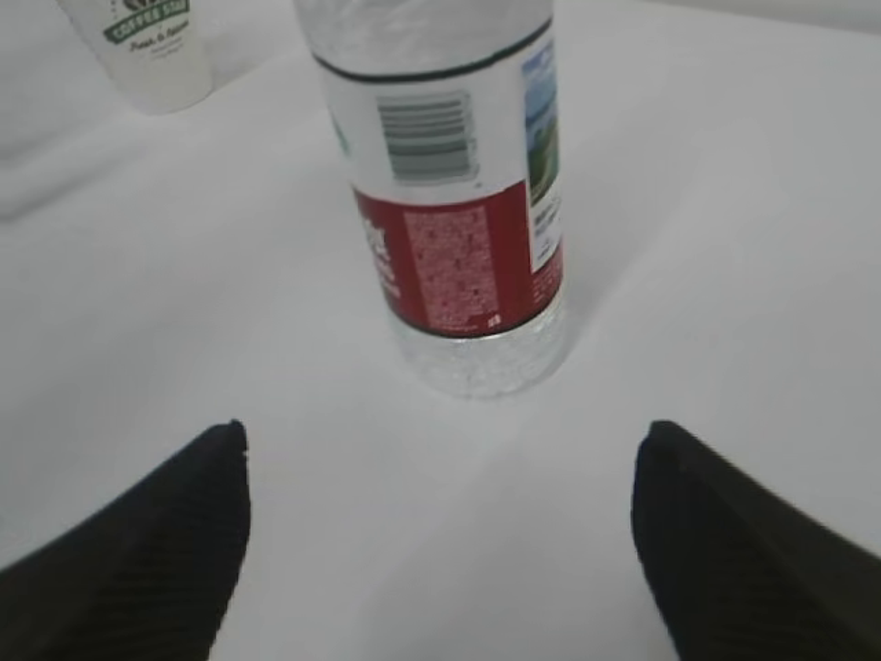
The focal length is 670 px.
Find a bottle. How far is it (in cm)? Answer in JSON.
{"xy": [442, 88], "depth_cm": 15.4}
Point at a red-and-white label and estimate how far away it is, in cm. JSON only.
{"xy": [454, 157], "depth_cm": 16.5}
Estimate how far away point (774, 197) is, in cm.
29.3
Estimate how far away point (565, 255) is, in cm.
28.6
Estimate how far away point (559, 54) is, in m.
0.42
